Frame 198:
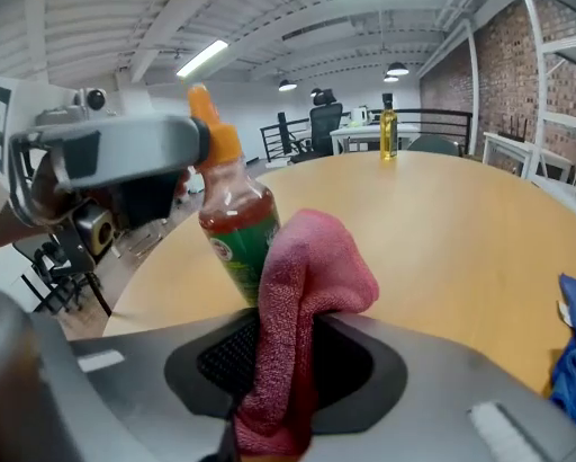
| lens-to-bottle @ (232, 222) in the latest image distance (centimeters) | 9.6 |
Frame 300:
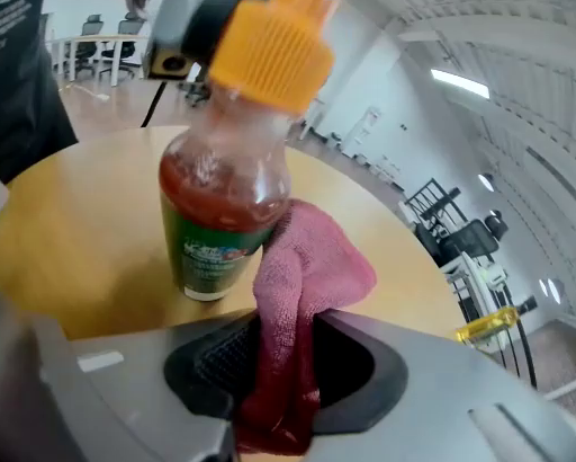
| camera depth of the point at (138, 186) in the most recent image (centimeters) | 15.3 |
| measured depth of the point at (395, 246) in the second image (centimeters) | 35.4 |
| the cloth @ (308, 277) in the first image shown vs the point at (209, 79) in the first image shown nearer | cloth @ (308, 277) in the first image shown |
